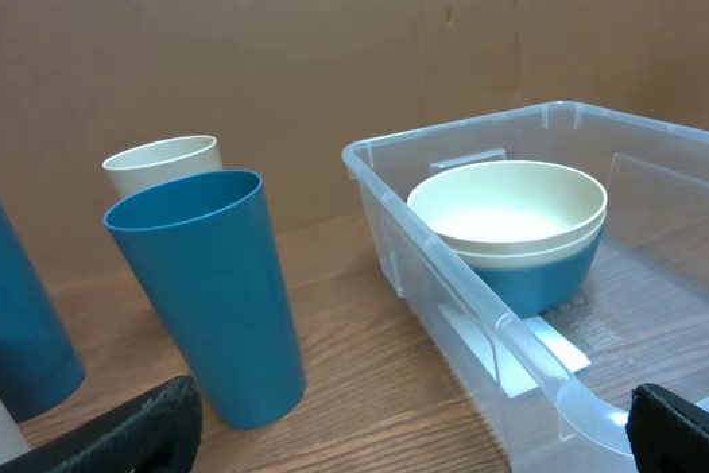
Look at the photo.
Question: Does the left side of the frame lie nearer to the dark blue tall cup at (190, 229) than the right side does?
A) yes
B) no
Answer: A)

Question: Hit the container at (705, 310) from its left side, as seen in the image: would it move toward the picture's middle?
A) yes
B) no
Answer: B)

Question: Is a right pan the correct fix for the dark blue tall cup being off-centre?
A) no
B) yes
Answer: A)

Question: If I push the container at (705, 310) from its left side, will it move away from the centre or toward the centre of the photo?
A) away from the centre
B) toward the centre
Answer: A)

